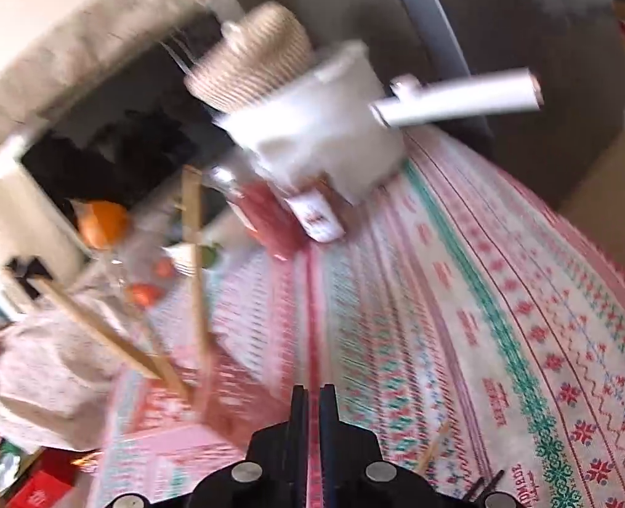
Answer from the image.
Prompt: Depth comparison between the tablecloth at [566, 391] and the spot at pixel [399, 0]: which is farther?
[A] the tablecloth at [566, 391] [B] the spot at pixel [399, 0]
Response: B

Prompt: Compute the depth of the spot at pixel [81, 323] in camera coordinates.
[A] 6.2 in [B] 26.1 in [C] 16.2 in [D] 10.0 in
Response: D

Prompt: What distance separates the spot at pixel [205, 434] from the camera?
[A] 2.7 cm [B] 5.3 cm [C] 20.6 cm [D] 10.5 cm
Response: C

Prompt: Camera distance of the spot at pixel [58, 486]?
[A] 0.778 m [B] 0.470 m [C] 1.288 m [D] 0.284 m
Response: A

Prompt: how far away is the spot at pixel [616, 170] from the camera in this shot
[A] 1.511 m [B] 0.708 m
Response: B

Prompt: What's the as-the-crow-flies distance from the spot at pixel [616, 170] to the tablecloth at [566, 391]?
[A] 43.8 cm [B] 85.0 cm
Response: B

